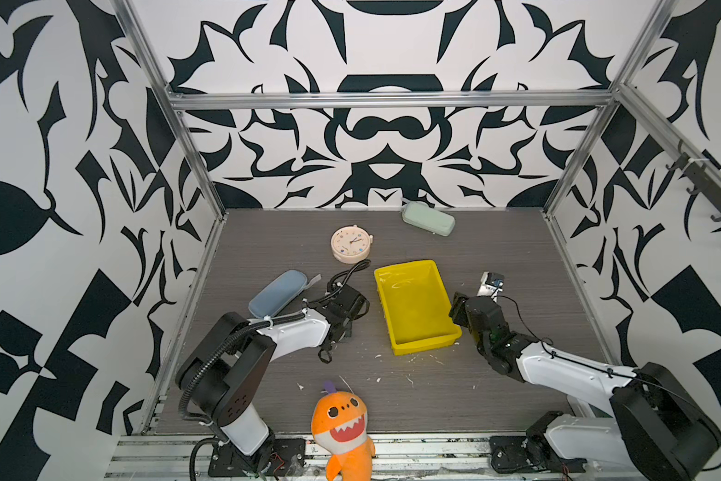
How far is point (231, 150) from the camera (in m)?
1.102
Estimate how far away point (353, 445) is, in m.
0.705
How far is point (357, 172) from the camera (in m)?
1.164
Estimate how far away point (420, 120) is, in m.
1.028
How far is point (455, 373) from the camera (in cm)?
87.7
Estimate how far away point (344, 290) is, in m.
0.766
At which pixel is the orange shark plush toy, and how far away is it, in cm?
(339, 420), 71.9 cm
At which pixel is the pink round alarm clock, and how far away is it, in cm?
(351, 244), 110.7 cm
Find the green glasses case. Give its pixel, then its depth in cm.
(440, 223), 116.8 cm
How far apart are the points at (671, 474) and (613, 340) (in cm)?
62.8
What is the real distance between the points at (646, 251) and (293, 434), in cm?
94.3
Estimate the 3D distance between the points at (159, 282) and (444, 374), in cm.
79.0
